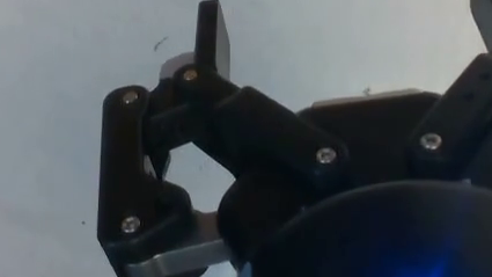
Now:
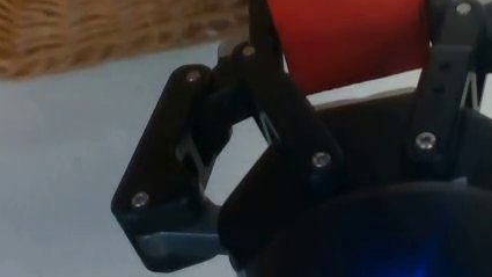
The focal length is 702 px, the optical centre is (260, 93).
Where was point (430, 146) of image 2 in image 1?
moved
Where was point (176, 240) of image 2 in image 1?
moved
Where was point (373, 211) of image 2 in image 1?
on the gripper
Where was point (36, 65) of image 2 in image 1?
out of view
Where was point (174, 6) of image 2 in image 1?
out of view
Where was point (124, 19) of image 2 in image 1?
out of view
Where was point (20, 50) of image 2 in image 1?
out of view
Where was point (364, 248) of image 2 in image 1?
on the gripper
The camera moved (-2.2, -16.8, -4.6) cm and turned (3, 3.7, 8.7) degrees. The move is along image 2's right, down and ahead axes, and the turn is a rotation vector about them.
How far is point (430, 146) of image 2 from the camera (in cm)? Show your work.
Same point in image 1: it moved, so can't triangulate
Depth by eye ≈ 13.4 cm
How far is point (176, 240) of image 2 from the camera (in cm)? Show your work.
Same point in image 1: it moved, so can't triangulate
Depth by eye ≈ 15.7 cm
